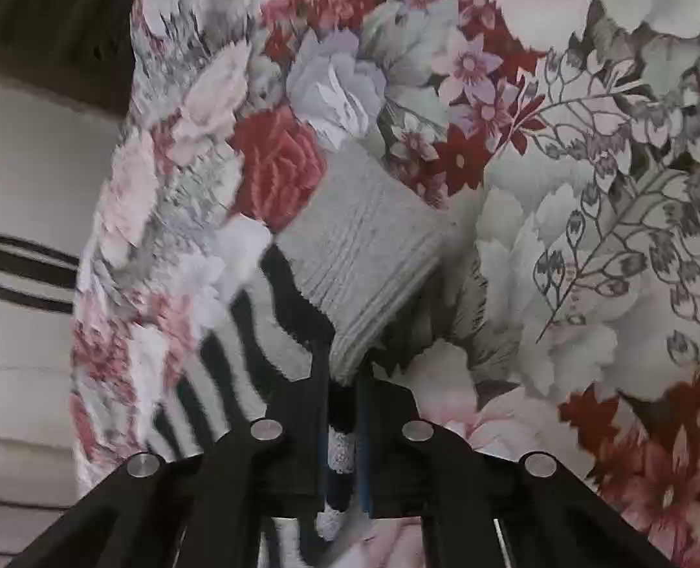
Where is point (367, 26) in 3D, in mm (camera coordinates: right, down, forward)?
(8, -103, 136)

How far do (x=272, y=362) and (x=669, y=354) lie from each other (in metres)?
0.128

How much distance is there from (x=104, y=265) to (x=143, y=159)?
93 millimetres

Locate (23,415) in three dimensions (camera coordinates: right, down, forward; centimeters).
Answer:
(-74.6, 32.6, 65.2)

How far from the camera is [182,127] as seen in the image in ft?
0.738

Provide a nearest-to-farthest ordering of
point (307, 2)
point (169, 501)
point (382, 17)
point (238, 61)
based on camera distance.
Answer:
point (169, 501) → point (382, 17) → point (307, 2) → point (238, 61)

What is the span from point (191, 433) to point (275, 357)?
0.075 metres

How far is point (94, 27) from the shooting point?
362 mm

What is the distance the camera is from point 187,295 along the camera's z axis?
0.658 feet

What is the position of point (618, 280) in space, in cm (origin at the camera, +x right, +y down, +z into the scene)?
(7.4, 0.0, 9.3)

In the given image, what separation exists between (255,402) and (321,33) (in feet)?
0.516

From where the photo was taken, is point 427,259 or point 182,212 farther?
point 182,212

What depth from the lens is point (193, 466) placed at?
0.244ft

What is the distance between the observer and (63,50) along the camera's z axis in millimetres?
357

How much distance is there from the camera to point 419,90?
126mm

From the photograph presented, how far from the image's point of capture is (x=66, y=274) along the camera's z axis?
470 millimetres

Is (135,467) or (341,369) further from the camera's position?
(341,369)

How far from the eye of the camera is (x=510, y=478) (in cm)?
7.1

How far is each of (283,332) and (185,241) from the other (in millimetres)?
109

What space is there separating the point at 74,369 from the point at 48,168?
518mm

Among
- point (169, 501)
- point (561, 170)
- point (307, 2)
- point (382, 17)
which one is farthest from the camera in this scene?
point (307, 2)

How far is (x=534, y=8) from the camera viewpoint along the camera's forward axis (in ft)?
0.314

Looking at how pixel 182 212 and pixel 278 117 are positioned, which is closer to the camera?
pixel 278 117
